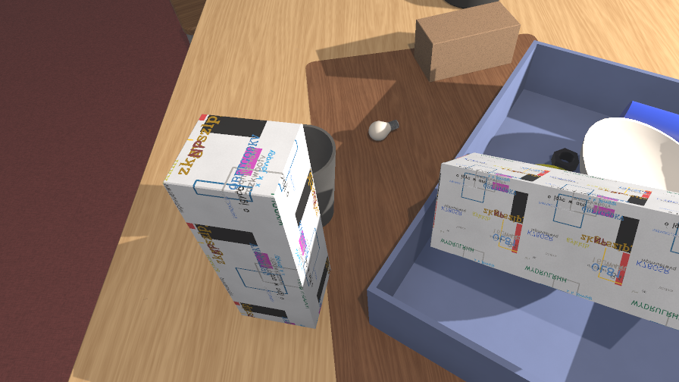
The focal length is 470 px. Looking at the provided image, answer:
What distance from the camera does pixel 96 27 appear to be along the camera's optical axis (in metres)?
2.446

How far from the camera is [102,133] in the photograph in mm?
1938

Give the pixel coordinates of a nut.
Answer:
(567, 157)

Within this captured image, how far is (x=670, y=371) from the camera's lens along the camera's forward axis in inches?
15.96

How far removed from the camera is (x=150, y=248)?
531mm

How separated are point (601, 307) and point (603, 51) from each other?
415mm

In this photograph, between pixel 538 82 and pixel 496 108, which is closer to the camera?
pixel 496 108

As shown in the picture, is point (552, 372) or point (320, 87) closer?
point (552, 372)

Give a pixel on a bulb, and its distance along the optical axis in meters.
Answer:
[382, 129], 0.586 meters

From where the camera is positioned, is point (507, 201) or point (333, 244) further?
point (333, 244)

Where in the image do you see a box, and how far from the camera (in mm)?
[465,41], 627 mm

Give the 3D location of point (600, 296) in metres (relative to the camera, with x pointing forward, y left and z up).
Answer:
(0.329, -0.184, -0.074)

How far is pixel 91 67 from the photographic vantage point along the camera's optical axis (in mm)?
2229

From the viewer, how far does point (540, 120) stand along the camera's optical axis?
23.65 inches

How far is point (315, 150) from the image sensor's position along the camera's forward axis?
1.648 feet

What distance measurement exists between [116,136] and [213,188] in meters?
1.837

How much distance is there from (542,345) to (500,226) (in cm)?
14.3

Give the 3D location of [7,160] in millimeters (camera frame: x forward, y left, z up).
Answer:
(1883, 1338, 124)

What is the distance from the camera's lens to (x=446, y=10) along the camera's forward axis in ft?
2.545

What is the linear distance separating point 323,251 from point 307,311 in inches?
2.28
